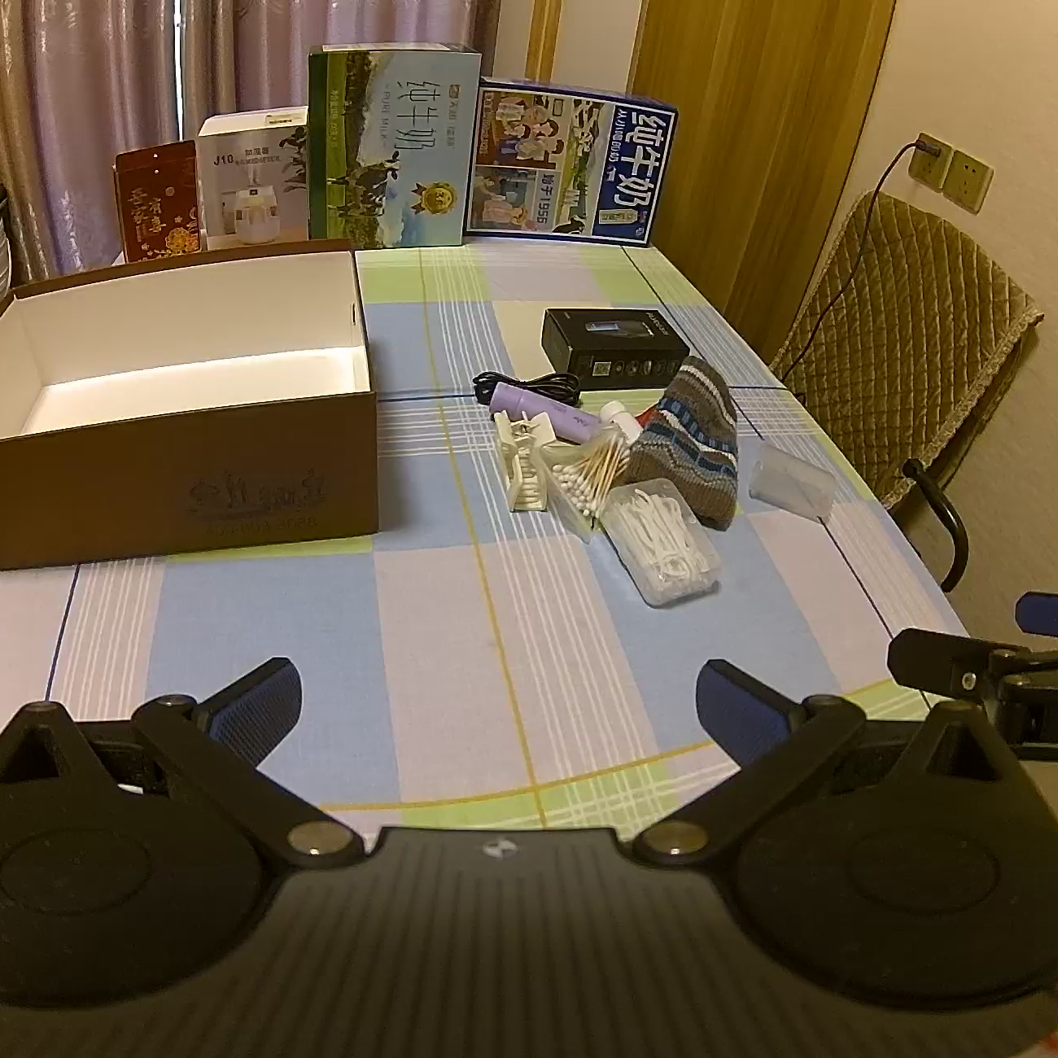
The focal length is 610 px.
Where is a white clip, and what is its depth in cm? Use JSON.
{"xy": [516, 439], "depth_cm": 43.9}
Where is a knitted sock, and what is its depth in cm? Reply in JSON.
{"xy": [688, 442], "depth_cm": 47.2}
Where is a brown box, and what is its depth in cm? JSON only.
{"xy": [46, 453], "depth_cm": 28.7}
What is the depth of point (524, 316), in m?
0.645
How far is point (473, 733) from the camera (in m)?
0.321
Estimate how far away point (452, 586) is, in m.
0.389
